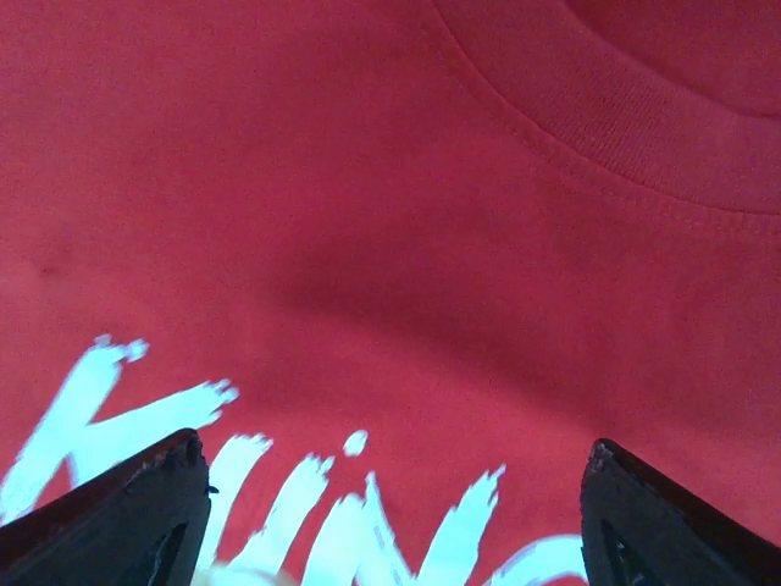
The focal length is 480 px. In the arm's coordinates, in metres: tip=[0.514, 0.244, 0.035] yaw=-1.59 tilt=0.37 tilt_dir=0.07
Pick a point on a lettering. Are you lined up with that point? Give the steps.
Lettering: at (305, 513)
Going straight down, the gripper lands at: (400, 423)
Offset right in the picture: about -0.024 m
Offset up in the picture: about -0.023 m
Picture right, in the arm's axes = (cos(yaw), sin(yaw)) = (cos(-1.59), sin(-1.59)) = (-0.019, -1.000)
Picture up, in the arm's axes = (-sin(yaw), cos(yaw)) = (1.000, -0.019)
Move = offset right * picture right + offset up * picture up = -0.024 * (-0.019, -1.000) + (-0.023) * (1.000, -0.019) = (-0.023, 0.024) m
Target = tip + move = (0.514, 0.244) + (-0.023, 0.024) = (0.491, 0.268) m
Length of the move = sqrt((-0.023)^2 + 0.024^2) = 0.033 m
Lined up (within 0.02 m)? 0.033 >= 0.02, so no
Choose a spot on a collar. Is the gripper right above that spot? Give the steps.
Collar: at (586, 122)
Going straight down, the gripper lands at: (400, 423)
Offset right in the picture: about 0.039 m
Offset up in the picture: about 0.066 m
Picture right, in the arm's axes = (cos(yaw), sin(yaw)) = (cos(-1.59), sin(-1.59)) = (-0.019, -1.000)
Picture up, in the arm's axes = (-sin(yaw), cos(yaw)) = (1.000, -0.019)
Move = offset right * picture right + offset up * picture up = 0.039 * (-0.019, -1.000) + 0.066 * (1.000, -0.019) = (0.065, -0.040) m
Target = tip + move = (0.514, 0.244) + (0.065, -0.040) = (0.579, 0.204) m
Length of the move = sqrt(0.065^2 + (-0.040)^2) = 0.076 m
Lined up (within 0.02 m)? 0.076 >= 0.02, so no
